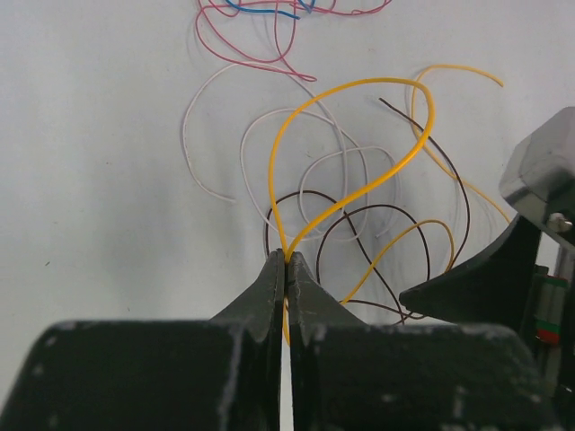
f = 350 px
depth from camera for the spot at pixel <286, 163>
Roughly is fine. About 27 cm
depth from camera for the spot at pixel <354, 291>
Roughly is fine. About 28 cm
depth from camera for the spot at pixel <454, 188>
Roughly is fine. About 31 cm
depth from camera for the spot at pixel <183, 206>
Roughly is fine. About 24 cm
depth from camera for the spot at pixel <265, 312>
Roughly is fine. About 8 cm
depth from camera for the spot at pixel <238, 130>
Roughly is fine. About 26 cm
